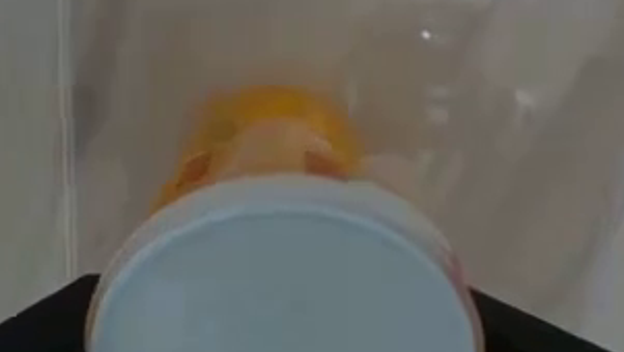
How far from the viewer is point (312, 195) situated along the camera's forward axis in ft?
0.24

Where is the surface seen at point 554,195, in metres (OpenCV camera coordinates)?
(0.052, 0.004, 0.153)

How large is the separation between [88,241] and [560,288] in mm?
108

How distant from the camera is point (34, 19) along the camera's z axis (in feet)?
0.41

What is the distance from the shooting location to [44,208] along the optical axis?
0.14 meters

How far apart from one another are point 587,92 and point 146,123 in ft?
0.30

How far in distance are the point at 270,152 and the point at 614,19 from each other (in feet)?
0.28

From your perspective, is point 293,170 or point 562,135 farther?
point 562,135

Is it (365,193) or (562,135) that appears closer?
(365,193)

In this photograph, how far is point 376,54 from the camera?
138 mm

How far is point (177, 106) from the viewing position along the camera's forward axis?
137 mm

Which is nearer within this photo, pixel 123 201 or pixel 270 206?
pixel 270 206

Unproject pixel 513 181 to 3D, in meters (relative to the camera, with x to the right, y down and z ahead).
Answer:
(0.042, 0.001, 0.151)

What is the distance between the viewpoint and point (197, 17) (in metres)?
0.13

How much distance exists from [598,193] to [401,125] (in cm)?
4.7

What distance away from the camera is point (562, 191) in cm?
15.3

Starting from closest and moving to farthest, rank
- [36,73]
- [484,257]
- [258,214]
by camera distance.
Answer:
[258,214] → [36,73] → [484,257]

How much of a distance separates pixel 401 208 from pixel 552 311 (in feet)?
0.33

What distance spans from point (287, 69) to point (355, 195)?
2.60 inches

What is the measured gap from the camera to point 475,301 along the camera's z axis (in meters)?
0.10

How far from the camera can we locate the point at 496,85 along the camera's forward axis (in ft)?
0.47

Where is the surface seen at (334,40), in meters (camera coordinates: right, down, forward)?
(0.004, -0.027, 0.135)

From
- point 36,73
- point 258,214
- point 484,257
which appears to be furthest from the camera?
point 484,257
